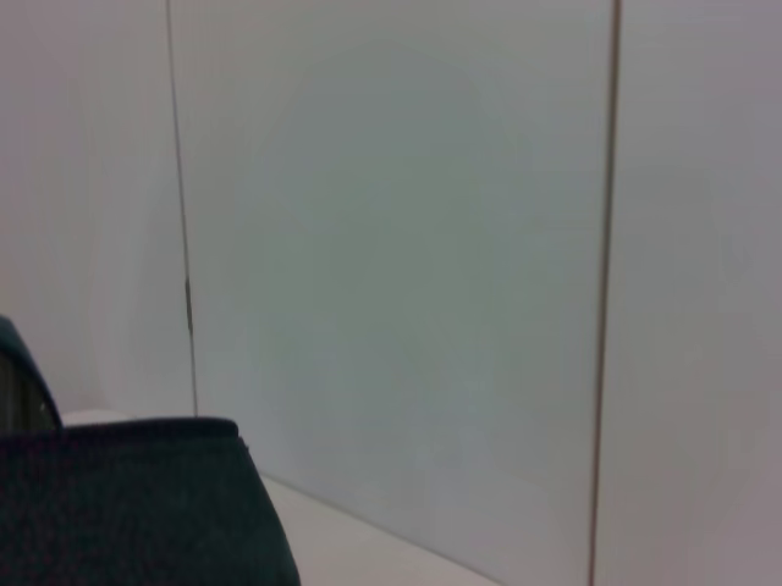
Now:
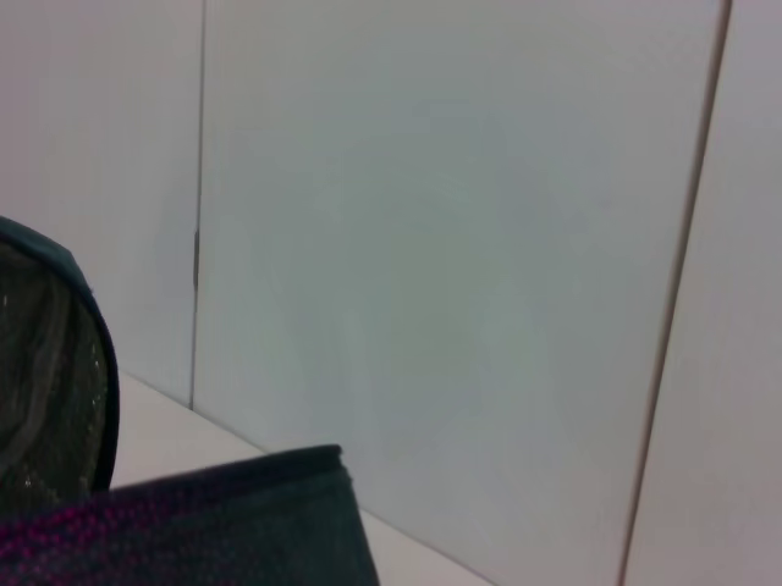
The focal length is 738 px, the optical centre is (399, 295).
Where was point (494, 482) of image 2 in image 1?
[471, 482]
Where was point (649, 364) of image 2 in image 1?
[588, 360]
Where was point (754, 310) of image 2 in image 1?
[666, 303]
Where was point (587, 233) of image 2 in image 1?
[522, 249]
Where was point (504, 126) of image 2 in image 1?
[442, 161]
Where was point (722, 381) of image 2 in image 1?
[649, 368]
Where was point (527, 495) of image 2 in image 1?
[500, 489]
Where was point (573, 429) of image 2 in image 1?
[532, 425]
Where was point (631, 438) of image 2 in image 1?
[581, 428]
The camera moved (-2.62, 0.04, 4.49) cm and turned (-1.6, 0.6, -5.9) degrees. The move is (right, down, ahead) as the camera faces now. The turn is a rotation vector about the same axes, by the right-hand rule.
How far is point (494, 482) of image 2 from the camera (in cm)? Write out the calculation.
Same point in image 1: (471, 482)
Lens distortion: small
Without the rotation = (471, 482) rotated by (1.6, -0.6, 5.9) degrees = (444, 466)
Parallax in x = 444 - 494 = -50 px
Pixels from centre = 444 - 399 = 45 px
Depth = (focal length * move right - pixels from centre * move ahead) / parallax = (738 * (-2.62) - 45 * 4.49) / (-50) = (-1933.56 - 202.05) / (-50) = -2135.61 / (-50) = 42.7 cm
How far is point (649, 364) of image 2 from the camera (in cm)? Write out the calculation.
Same point in image 1: (588, 360)
Lens distortion: small
Without the rotation = (588, 360) rotated by (1.6, -0.6, 5.9) degrees = (573, 358)
Parallax in x = 573 - 649 = -76 px
Pixels from centre = 573 - 399 = 174 px
Depth = (focal length * move right - pixels from centre * move ahead) / parallax = (738 * (-2.62) - 174 * 4.49) / (-76) = (-1933.56 - 781.26) / (-76) = -2714.82 / (-76) = 35.7 cm
